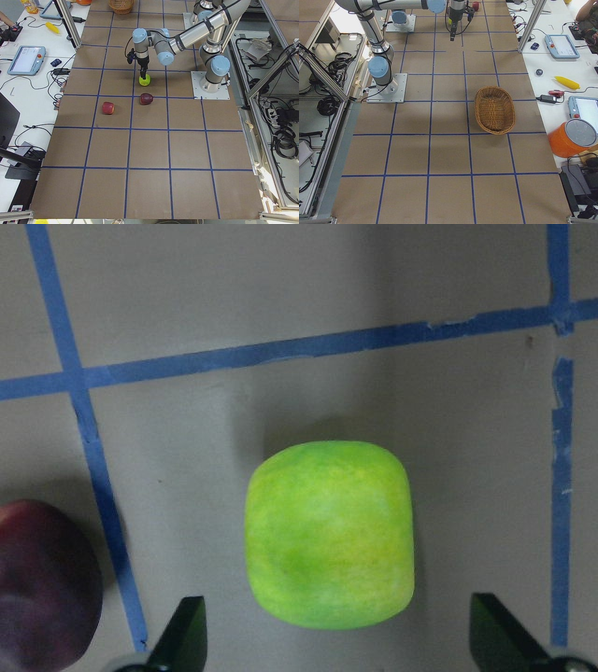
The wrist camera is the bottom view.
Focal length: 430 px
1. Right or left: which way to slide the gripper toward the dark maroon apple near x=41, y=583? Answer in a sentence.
The side of the gripper that the dark maroon apple near x=41, y=583 is on is the left.
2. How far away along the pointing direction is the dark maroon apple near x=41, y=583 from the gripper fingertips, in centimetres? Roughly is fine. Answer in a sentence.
The axial distance from the jaws to the dark maroon apple near x=41, y=583 is 3 centimetres.
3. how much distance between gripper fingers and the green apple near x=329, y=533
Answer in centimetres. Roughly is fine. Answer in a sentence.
From the fingertips, the distance to the green apple near x=329, y=533 comes to 3 centimetres.
